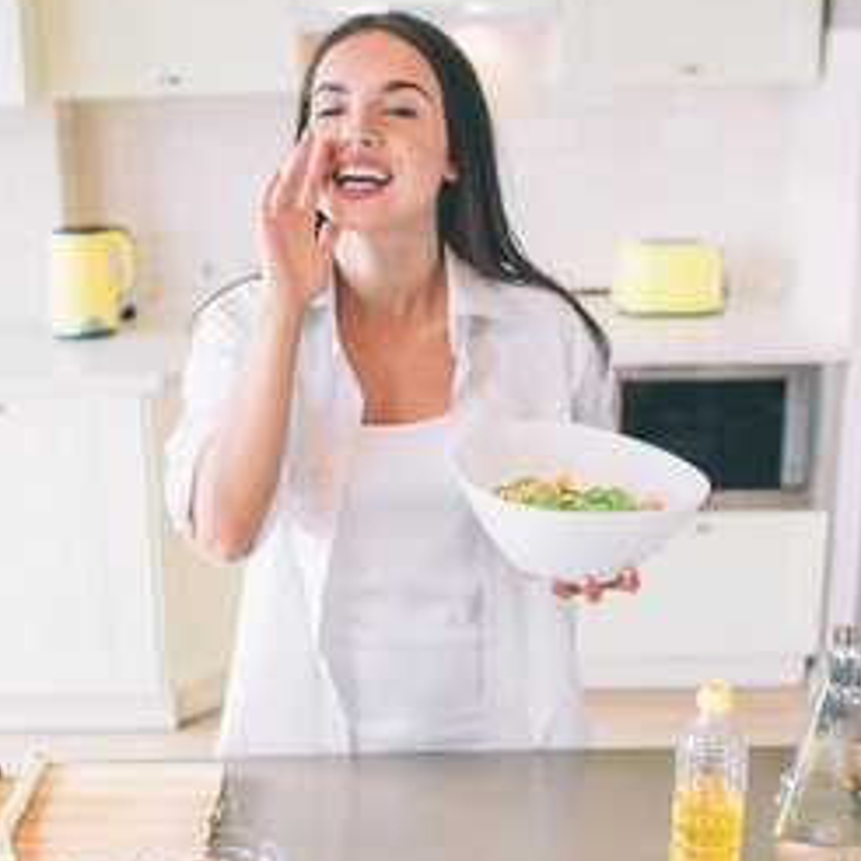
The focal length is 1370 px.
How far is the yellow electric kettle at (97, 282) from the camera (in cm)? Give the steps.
Edge pixels: (92, 224), (92, 339)
True size ≈ 29.1 cm
Apparent size = 339 - 224 = 115 px
Distance = focal length * true size / apparent size = 1370 * 29.1 / 115 = 346.7 cm
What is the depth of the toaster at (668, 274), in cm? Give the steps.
Edge pixels: (613, 278), (725, 278)
True size ≈ 28.9 cm
Apparent size = 725 - 613 = 112 px
Distance = focal length * true size / apparent size = 1370 * 28.9 / 112 = 353.5 cm
